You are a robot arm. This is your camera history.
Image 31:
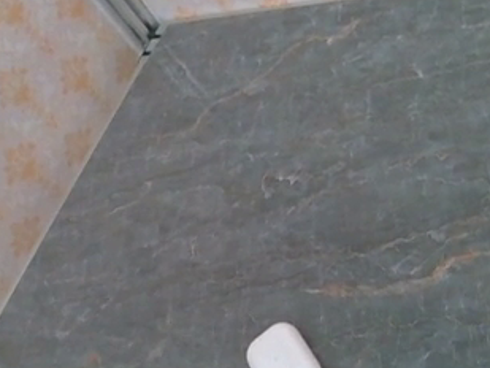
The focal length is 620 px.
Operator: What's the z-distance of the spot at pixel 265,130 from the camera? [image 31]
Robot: roughly 61.7 cm
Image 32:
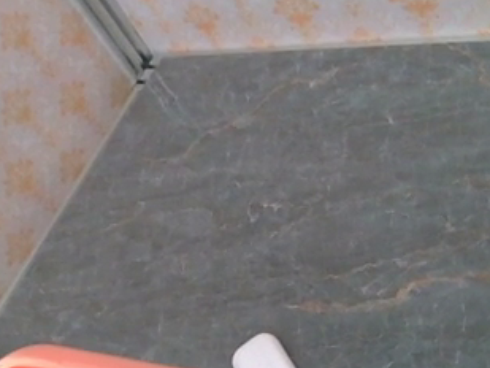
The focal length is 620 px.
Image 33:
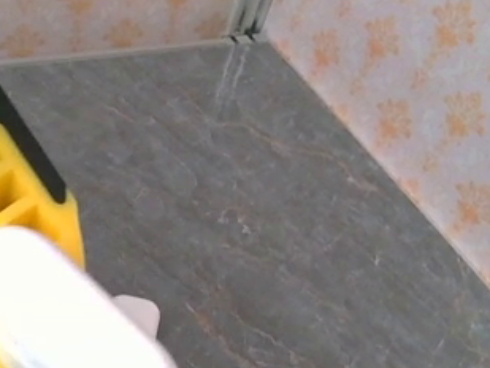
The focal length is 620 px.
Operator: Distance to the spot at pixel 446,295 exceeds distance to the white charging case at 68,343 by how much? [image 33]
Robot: roughly 51.0 cm
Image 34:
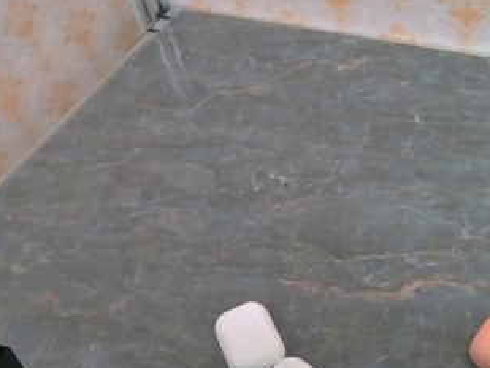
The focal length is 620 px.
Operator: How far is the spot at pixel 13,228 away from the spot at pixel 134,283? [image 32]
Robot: roughly 26.4 cm
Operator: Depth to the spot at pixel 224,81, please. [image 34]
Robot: roughly 72.5 cm
